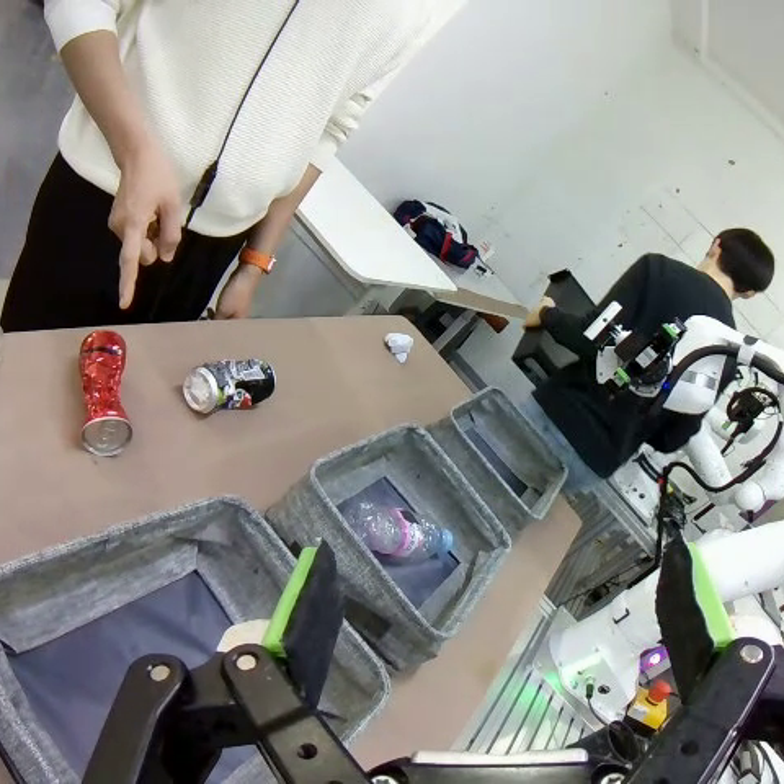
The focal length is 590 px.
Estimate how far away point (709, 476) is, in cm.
193.6
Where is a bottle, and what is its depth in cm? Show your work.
Pixel: (397, 534)
Endpoints: (392, 558), (408, 510)
Span in the image = sqrt((408 - 392)**2 + (558 - 510)**2) = 51 px
True span ~ 6.1 cm
Distance = focal length * true span / span in the image = 590 * 6.1 / 51 = 70.6 cm
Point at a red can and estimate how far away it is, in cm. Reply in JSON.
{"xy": [103, 351], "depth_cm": 50.9}
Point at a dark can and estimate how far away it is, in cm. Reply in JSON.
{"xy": [229, 383], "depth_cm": 64.2}
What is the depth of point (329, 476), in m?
0.654
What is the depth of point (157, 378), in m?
0.610
